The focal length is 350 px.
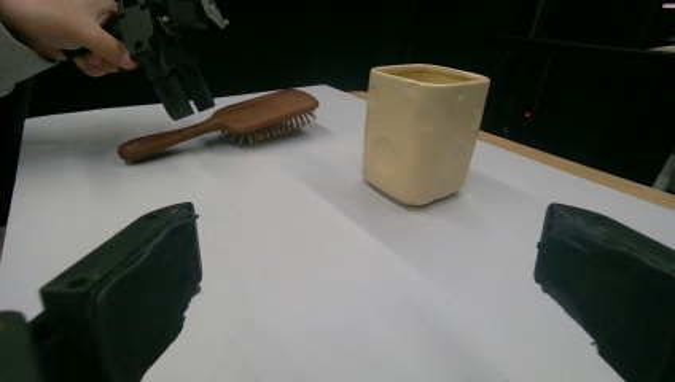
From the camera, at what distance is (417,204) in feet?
1.001

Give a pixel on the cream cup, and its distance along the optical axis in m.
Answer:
(422,132), 0.271 m

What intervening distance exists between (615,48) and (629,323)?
3.667 feet

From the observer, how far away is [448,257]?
0.254 metres

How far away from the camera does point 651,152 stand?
1.371m

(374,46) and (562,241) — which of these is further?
(374,46)

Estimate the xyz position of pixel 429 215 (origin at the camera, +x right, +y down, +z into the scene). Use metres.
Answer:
(0.081, 0.022, 0.303)

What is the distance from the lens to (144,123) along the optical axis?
0.476m

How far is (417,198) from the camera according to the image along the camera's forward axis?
11.86 inches

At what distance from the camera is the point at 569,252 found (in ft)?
0.264

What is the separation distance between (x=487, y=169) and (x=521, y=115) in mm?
1778

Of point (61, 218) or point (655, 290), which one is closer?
point (655, 290)

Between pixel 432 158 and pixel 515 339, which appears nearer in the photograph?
pixel 515 339

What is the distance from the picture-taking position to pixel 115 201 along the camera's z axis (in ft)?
0.996

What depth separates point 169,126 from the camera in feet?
1.555

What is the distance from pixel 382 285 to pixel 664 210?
11.95 inches

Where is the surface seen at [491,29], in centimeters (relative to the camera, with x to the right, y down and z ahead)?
(61.0, -63.9, 136.0)

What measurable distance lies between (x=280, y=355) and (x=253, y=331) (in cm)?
2.2
